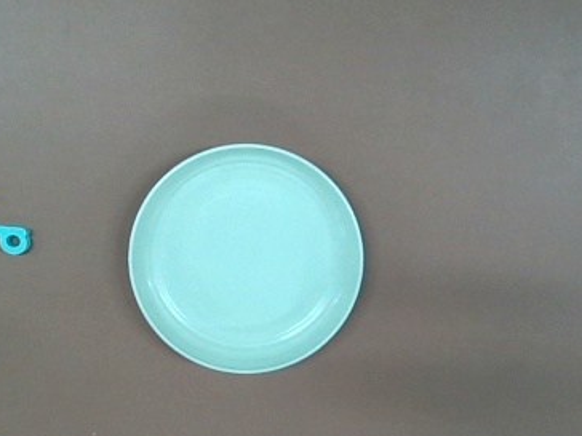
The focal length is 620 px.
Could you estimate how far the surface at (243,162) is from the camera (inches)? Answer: 20.6 inches
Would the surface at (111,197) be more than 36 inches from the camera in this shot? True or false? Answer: false
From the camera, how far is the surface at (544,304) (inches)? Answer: 22.2 inches
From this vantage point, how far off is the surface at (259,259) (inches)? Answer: 21.3 inches
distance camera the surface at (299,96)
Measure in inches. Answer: 20.9 inches
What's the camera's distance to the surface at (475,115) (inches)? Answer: 21.2 inches
